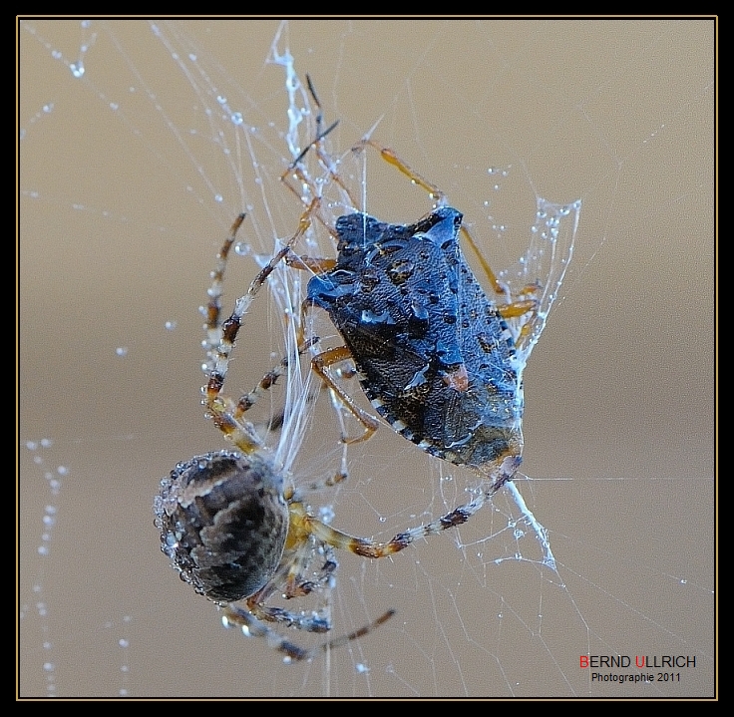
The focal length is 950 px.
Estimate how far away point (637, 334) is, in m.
0.046
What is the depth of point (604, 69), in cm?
4.4
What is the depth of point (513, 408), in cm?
3.2
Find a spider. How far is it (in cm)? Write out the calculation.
Position in the image: (257, 503)
Endpoints: (233, 223), (293, 658)
Size in the image = sqrt((293 - 233)^2 + (658 - 223)^2) = 439 px
Physical size ≈ 1.6 cm
Distance from the camera = focal length * physical size / size in the image = 950 * 1.6 / 439 = 3.5 cm
